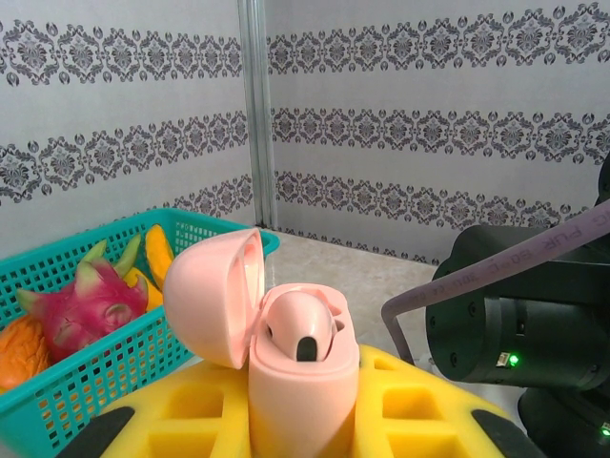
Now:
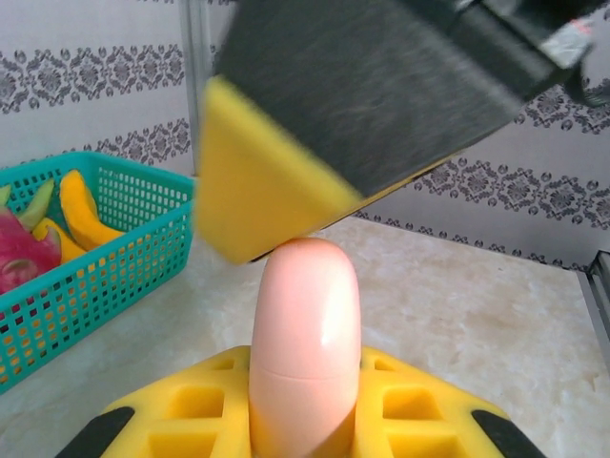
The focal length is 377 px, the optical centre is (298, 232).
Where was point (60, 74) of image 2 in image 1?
[147, 144]
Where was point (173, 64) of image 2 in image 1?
[238, 127]
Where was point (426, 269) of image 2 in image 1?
hidden
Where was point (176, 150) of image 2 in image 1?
[240, 202]
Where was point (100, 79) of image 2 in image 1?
[178, 145]
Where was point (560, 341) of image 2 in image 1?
out of view
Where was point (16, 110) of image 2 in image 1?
[113, 176]
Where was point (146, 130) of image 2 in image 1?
[214, 186]
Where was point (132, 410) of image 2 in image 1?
on the gripper
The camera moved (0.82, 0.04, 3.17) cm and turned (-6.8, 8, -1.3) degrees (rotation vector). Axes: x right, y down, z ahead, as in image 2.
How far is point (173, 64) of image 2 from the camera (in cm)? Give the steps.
Match in image 1: (238, 127)
Lens distortion: small
Without the rotation = (238, 127) rotated by (6.8, -8, 1.3) degrees = (182, 70)
Disparity in x = 182 - 173 = 9 px, too small to triangulate
Depth ~ 68.6 cm
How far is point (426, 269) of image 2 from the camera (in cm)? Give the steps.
Match in image 1: hidden, so can't triangulate
Depth ~ 50.3 cm
